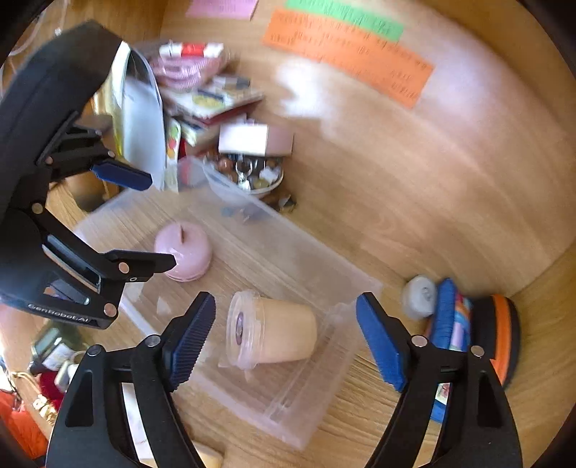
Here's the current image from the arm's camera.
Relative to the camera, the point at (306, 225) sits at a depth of 31.5 cm.
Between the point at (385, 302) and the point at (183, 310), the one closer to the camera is the point at (183, 310).
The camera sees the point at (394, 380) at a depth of 6.1 cm.
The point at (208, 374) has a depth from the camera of 16.7 cm.
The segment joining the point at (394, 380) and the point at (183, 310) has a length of 19.6 cm.
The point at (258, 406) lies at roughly 16.1 cm from the camera.
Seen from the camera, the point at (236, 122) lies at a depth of 24.9 cm.
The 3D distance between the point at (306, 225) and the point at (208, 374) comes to 22.9 cm.
